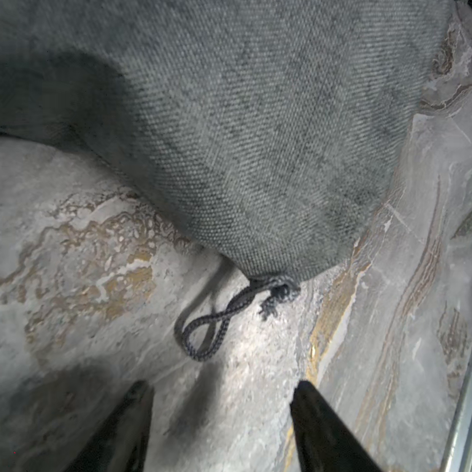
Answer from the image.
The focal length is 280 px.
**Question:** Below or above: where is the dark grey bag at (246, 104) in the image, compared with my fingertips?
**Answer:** above

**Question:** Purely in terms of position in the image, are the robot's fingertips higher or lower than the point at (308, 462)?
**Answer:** higher

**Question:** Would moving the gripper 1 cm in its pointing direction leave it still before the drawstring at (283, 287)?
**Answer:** yes

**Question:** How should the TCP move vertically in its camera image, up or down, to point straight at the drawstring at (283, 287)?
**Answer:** up

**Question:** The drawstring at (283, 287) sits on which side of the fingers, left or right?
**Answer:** right

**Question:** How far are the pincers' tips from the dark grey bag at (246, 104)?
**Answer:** roughly 8.8 cm

